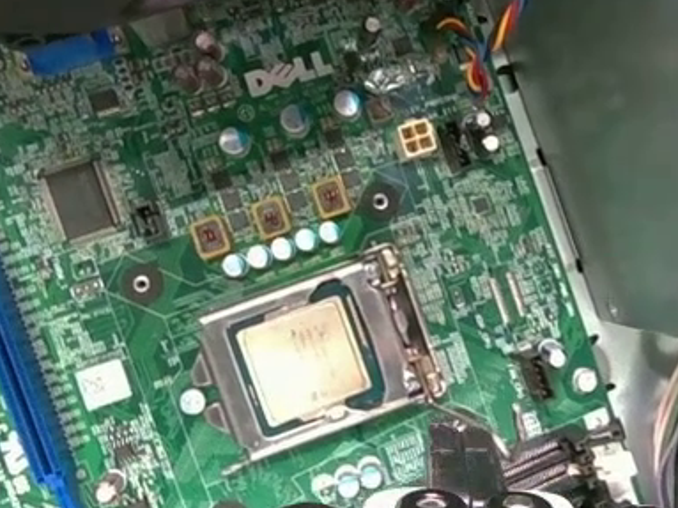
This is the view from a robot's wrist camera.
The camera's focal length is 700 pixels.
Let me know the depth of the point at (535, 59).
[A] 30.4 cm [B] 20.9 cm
[B]
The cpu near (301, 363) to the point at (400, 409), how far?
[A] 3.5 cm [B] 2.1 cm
[A]
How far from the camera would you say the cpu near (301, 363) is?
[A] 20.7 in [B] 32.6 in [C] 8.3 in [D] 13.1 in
[C]
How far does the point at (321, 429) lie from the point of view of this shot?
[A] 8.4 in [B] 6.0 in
[A]
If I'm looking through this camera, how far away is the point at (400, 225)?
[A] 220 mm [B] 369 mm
[A]
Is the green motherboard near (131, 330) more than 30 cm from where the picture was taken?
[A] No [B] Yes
[A]
